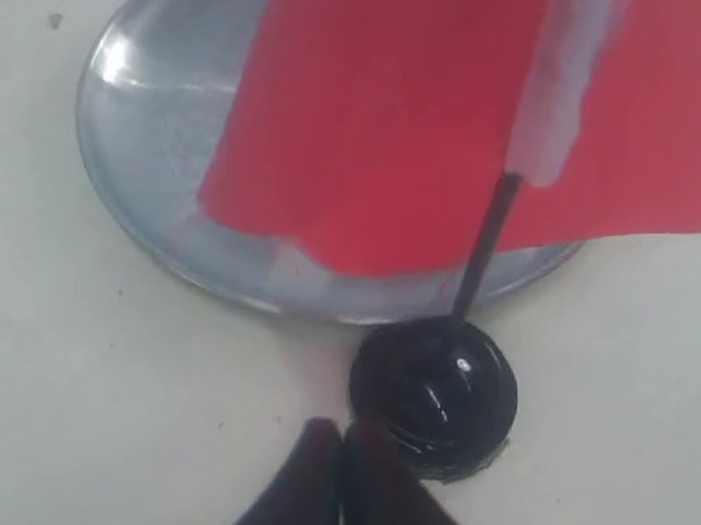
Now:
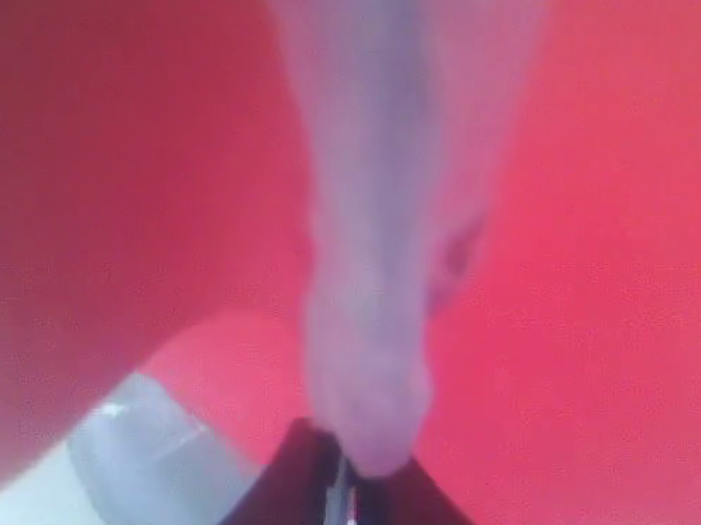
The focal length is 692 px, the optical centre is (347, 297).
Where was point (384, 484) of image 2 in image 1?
on the gripper
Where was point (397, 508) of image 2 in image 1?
on the gripper
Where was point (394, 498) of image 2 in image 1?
on the gripper
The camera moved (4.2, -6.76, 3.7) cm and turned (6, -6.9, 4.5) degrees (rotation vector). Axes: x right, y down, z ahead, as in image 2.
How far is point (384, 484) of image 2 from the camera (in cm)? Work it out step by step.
Match in image 1: it moves with the camera, so can't triangulate
Depth ≈ 9.3 cm
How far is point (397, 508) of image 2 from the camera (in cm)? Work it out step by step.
Match in image 1: it moves with the camera, so can't triangulate
Depth ≈ 8.5 cm
